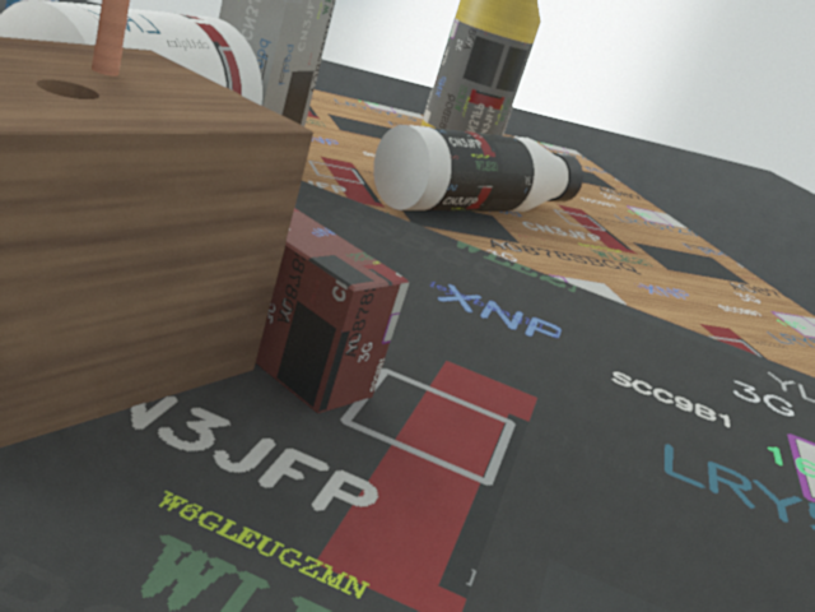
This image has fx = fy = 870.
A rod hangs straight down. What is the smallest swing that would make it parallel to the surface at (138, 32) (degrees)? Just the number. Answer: 62
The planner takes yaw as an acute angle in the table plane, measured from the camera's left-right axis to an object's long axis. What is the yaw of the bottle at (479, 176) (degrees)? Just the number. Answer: 40
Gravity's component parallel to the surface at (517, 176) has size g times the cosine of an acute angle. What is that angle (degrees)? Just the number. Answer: 17
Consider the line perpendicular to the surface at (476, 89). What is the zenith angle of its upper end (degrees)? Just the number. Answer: 90
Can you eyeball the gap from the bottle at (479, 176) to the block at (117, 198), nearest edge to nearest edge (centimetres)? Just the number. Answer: 18
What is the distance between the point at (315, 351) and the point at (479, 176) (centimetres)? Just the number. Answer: 24
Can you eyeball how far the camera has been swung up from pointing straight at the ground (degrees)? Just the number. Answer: 67
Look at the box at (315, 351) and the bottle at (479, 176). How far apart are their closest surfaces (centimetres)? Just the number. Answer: 16
